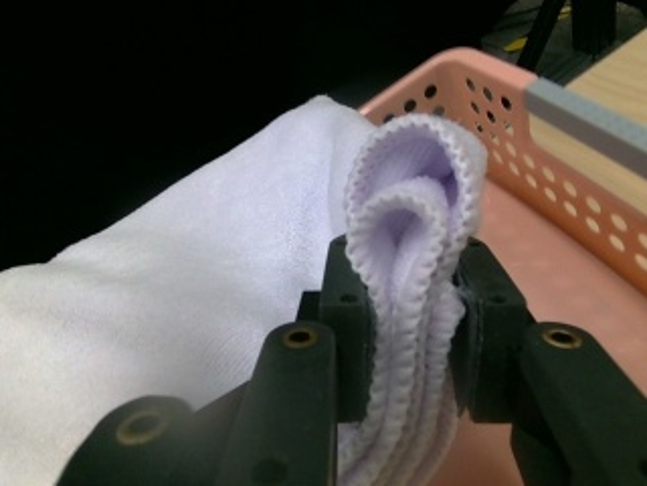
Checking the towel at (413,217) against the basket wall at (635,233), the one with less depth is the towel.
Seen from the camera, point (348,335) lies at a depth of 8 centimeters.
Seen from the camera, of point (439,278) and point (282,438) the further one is point (439,278).
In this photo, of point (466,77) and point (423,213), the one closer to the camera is point (423,213).
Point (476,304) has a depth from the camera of 8 centimeters.
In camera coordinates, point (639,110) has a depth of 26 centimeters.
